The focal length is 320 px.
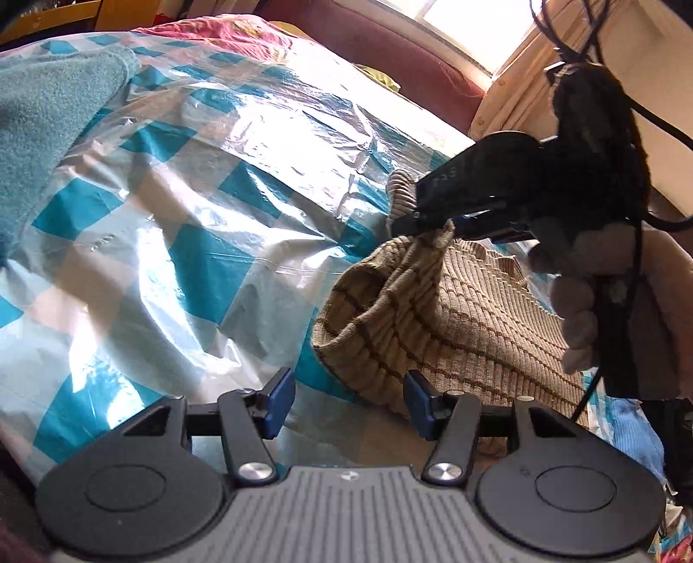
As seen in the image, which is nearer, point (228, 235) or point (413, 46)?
point (228, 235)

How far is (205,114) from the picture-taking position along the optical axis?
0.266 m

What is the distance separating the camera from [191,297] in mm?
167

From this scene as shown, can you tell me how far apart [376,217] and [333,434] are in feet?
0.743

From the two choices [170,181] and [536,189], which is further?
[170,181]

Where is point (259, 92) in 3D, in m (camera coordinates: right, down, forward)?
(-0.132, -0.306, 0.391)

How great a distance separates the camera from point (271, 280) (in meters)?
0.205

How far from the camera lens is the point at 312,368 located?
19.6 cm

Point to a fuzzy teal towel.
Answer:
[43, 130]

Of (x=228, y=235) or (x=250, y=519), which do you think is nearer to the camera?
(x=250, y=519)

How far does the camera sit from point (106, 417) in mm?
94

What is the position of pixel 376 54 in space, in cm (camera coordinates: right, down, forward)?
(16.9, -155.3, 160.0)

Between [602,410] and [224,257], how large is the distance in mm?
594

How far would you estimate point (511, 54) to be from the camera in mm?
1437

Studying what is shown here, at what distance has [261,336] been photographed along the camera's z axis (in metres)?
0.185

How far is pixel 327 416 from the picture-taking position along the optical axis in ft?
0.602

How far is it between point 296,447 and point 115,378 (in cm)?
10.0
